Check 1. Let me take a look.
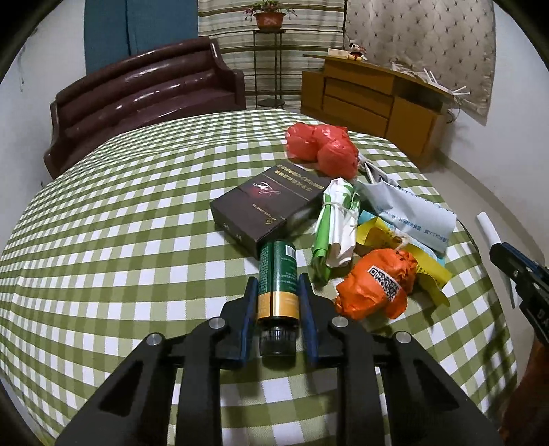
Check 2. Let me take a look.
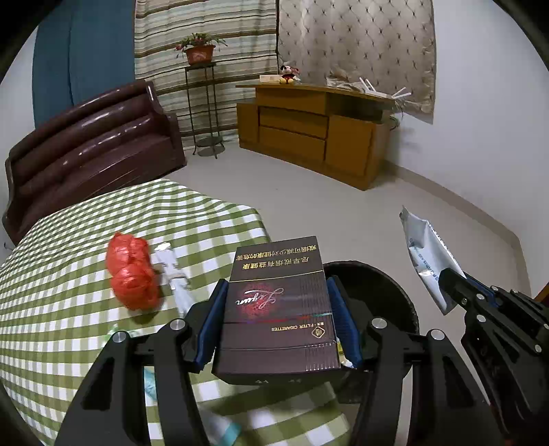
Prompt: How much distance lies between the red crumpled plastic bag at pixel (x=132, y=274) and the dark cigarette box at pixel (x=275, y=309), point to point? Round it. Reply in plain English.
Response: Just about 13cm.

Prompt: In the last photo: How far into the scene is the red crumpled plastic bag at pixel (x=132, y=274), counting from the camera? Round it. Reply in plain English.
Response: Roughly 14cm from the viewpoint.

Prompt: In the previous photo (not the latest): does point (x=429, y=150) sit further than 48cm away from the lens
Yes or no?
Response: Yes

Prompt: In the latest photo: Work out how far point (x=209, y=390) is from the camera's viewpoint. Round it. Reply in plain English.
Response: I'd say 11cm.

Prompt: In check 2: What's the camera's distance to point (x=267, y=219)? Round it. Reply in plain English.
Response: Roughly 118cm.

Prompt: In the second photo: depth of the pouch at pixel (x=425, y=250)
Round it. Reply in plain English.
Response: Somewhere near 14cm.

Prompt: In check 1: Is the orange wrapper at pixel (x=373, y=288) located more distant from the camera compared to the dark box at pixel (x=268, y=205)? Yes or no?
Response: No

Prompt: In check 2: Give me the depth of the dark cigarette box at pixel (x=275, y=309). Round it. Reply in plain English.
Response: It's about 10cm away.

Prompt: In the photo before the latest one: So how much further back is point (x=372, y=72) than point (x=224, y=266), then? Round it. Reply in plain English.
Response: by 93cm

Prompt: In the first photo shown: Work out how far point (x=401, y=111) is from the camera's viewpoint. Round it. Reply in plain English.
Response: It's 110cm away.

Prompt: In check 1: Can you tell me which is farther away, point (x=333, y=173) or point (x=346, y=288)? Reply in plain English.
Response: Point (x=333, y=173) is farther.

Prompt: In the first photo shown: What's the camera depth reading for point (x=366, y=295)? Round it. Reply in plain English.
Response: About 9cm.

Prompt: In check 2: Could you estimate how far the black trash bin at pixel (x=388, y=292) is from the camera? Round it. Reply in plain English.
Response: It's roughly 30cm from the lens.

